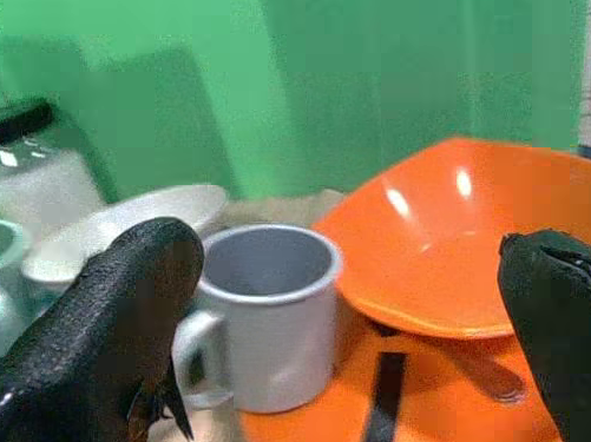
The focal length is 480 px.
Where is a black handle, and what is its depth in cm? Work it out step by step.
Position in the image: (379, 411)
Edge pixels: (370, 410), (398, 415)
Span in pixels = sqrt((398 - 370)**2 + (415 - 410)**2) = 28 px
Actual span ~ 1.5 cm
Depth = focal length * actual span / span in pixels = 480 * 1.5 / 28 = 25.7 cm
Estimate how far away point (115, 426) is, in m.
0.065
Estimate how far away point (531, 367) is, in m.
0.088
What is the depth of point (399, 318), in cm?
23.9
